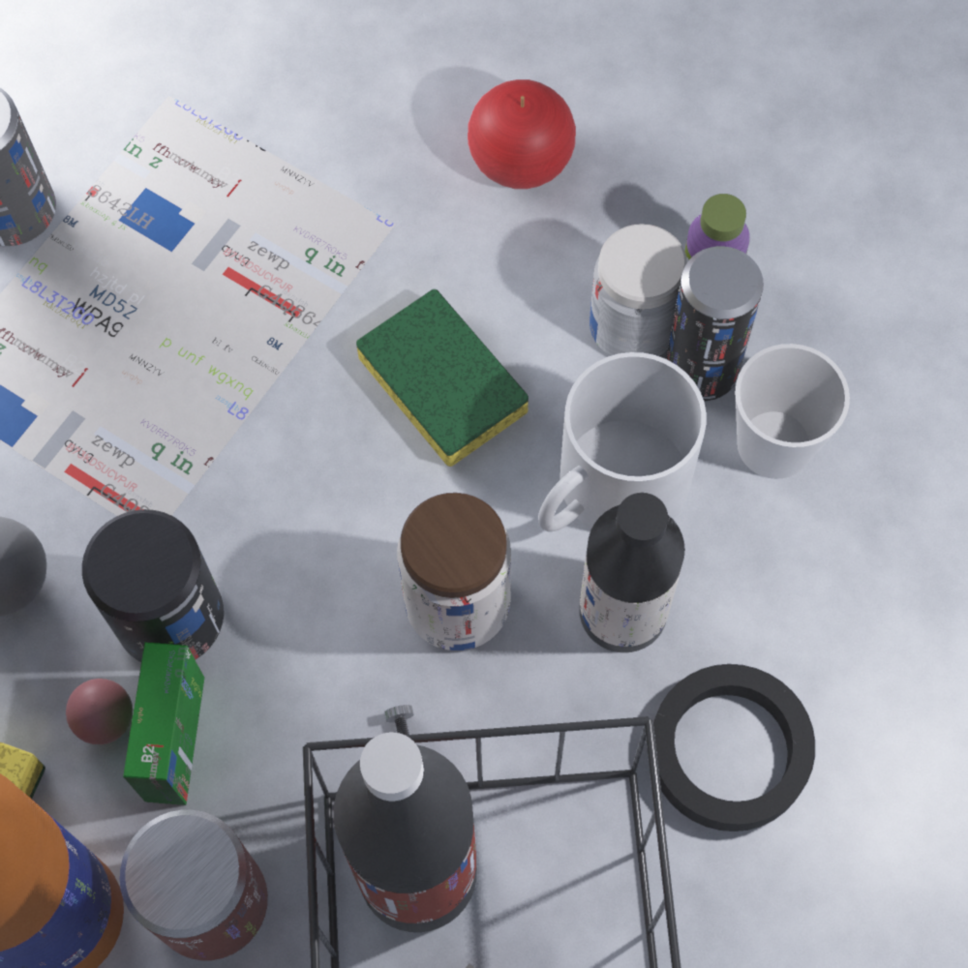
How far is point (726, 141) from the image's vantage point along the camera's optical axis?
4.410 feet

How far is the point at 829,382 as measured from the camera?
3.917 feet

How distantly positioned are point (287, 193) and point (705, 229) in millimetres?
324

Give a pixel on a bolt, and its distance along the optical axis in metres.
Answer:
(399, 717), 1.164 metres

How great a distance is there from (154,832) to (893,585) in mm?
519

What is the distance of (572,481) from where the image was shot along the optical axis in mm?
1142

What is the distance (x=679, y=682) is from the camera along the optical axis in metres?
1.160

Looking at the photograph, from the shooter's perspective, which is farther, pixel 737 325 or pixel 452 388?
pixel 452 388

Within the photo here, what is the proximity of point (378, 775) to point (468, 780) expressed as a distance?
0.310 metres

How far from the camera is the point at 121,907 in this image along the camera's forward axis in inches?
44.27

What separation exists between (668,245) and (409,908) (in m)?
0.472

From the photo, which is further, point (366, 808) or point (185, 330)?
point (185, 330)

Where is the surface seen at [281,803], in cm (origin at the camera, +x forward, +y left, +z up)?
(115.6, 13.2, -20.8)

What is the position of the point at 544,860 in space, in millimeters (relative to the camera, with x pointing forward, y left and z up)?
(1141, -39, -241)

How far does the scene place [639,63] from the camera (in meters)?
1.371

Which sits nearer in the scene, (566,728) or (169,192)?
(566,728)

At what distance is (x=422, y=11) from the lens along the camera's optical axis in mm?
1392

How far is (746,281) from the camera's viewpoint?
114.7cm
